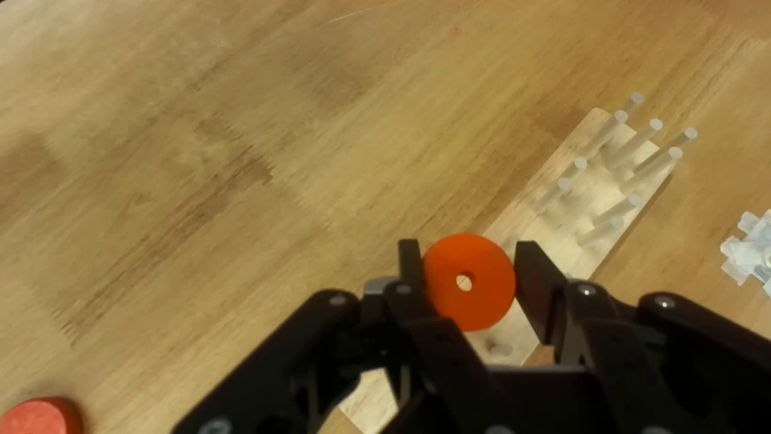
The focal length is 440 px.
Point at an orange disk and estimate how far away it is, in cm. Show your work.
Position in the image: (464, 255)
Opposite edges: (464, 234), (476, 329)
Span in the image = √((476 − 464)² + (329 − 234)²) = 96 px
Physical span ≈ 3.6 cm
Depth = focal length × physical span / span in the image = 440 × 3.6 / 96 = 16.5 cm
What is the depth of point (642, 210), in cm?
24.9
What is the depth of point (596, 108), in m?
0.258
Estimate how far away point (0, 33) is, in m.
0.285
